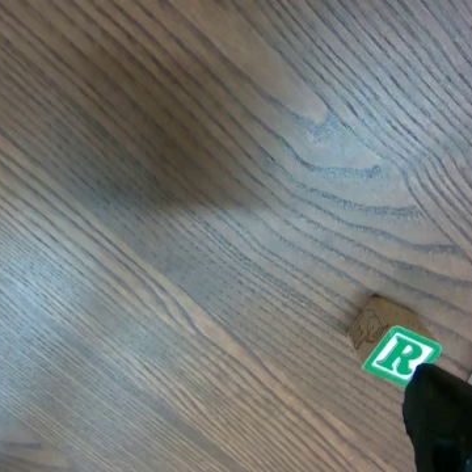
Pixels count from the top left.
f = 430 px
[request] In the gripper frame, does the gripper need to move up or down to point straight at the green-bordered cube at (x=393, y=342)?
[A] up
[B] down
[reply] B
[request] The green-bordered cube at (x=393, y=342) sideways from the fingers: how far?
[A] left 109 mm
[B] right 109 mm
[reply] B
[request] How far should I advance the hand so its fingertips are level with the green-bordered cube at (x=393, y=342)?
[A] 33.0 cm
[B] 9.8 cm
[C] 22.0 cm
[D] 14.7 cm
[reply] B
